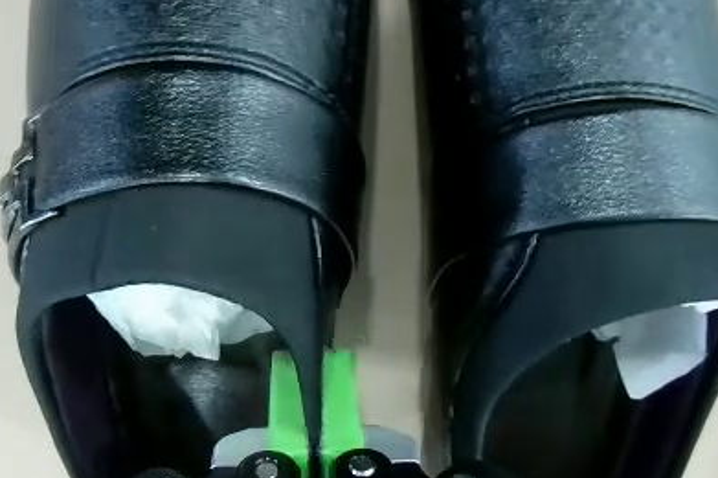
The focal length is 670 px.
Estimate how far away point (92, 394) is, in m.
0.14
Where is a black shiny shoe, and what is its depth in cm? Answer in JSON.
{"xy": [190, 159], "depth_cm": 11.0}
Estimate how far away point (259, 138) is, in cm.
11.4
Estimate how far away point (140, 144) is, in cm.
11.1
